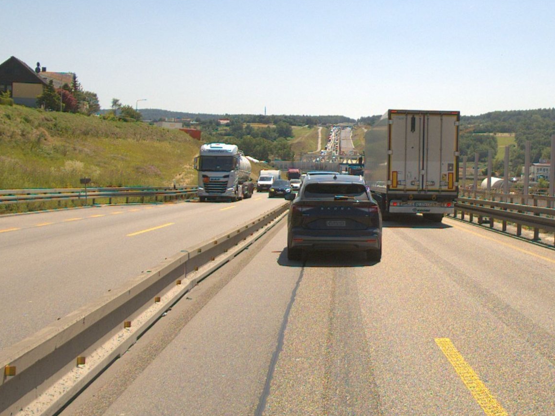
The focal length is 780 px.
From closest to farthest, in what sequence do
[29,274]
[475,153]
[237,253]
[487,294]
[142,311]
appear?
[142,311] < [487,294] < [29,274] < [237,253] < [475,153]

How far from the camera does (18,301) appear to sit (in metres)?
10.2

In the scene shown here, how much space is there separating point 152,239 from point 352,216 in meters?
7.76

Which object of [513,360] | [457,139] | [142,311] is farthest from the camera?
[457,139]

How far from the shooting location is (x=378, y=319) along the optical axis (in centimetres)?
875

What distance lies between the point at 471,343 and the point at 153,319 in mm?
3180

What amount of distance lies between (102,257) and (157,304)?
7.34 m

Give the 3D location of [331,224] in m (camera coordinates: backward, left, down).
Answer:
(-13.90, -0.96, 0.29)

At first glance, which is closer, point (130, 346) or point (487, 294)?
point (130, 346)

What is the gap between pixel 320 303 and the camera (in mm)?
9829

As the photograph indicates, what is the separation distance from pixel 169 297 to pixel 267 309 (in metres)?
1.20

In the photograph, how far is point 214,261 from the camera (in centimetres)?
1326

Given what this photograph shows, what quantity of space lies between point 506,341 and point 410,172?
2034 cm

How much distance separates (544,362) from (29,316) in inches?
219

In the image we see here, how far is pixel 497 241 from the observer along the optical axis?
20.3m

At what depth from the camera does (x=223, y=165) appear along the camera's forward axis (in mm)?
54316

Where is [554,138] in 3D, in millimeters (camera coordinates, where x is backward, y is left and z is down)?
(-36243, -13220, -3158)

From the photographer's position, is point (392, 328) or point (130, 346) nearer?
point (130, 346)

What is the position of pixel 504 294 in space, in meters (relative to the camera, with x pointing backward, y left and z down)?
(-10.61, -3.13, 1.15)

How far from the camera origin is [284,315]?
9.04 m

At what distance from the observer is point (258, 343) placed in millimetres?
7482

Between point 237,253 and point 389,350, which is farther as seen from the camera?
point 237,253

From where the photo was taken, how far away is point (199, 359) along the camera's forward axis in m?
6.82
